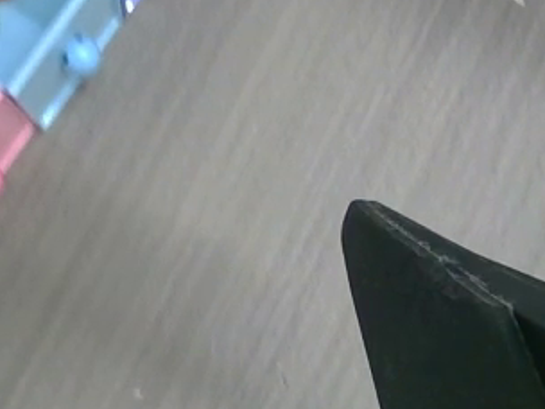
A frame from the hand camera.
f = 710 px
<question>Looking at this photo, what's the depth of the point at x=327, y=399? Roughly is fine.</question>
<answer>Approximately 14 inches</answer>
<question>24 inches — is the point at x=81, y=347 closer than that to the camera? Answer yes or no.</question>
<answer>Yes</answer>
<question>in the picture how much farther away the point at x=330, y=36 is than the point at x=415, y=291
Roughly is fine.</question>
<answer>Approximately 10 inches</answer>
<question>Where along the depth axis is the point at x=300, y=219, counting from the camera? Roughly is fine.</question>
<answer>Approximately 14 inches</answer>
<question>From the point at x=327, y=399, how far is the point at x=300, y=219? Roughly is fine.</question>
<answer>Approximately 3 inches</answer>
